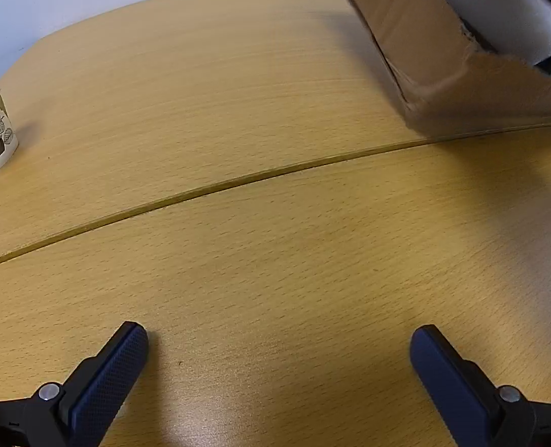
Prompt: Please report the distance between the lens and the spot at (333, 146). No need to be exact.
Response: It's 7 inches away.

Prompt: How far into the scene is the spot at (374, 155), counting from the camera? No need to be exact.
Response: Its depth is about 7 inches.

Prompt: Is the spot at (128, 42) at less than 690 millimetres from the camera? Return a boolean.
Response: true

